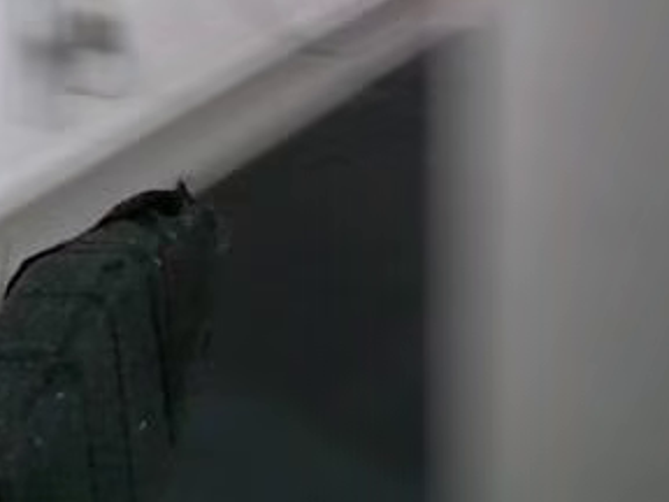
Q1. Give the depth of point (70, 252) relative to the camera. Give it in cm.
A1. 9.2 centimetres

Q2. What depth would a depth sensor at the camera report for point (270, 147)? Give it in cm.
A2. 41.0 centimetres

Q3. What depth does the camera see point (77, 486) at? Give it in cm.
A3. 7.6 centimetres

